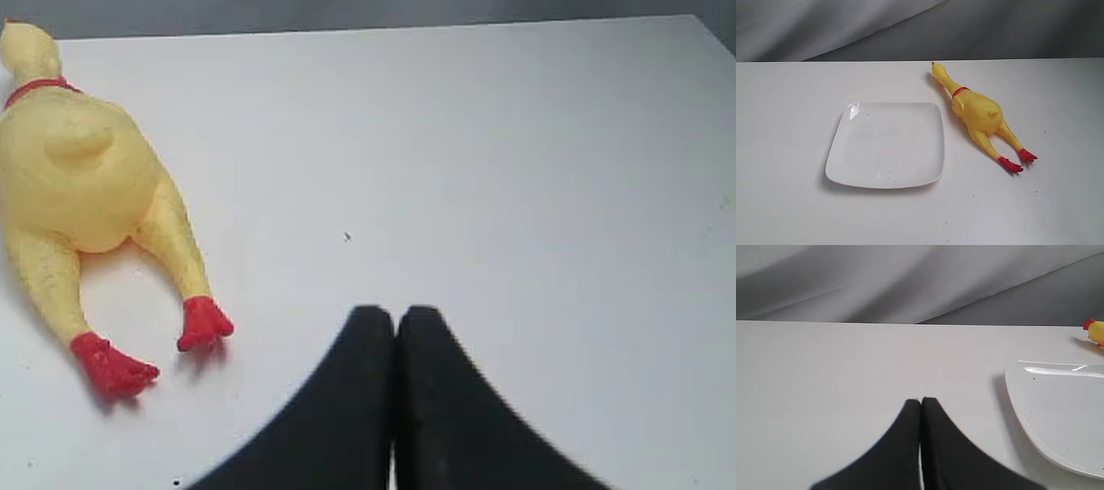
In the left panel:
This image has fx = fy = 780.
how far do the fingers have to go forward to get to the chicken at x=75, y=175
approximately 26 cm
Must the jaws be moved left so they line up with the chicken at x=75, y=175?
yes
